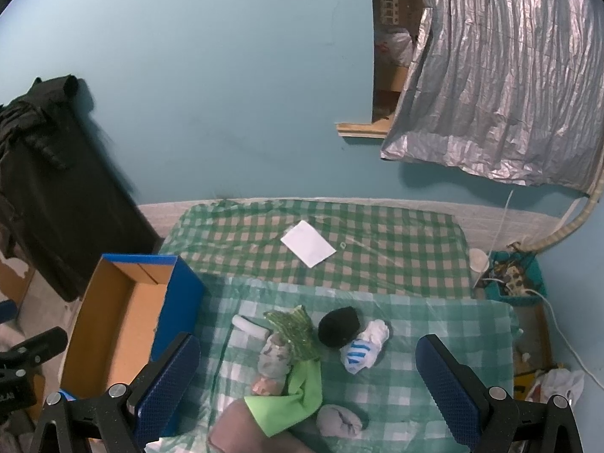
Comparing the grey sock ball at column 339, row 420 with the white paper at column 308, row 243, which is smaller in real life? The grey sock ball.
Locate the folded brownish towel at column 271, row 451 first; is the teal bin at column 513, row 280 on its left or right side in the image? Right.
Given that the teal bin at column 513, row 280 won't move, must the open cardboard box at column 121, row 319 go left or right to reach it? Right.
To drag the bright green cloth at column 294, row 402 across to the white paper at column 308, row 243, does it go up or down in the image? Up.
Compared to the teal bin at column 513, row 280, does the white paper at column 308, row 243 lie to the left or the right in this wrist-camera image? Left.
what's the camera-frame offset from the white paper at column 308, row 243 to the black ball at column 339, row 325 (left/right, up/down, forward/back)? Right by 4.4 cm, down by 16.1 cm and back by 54.7 cm.
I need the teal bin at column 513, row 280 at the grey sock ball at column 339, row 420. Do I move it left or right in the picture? Left.
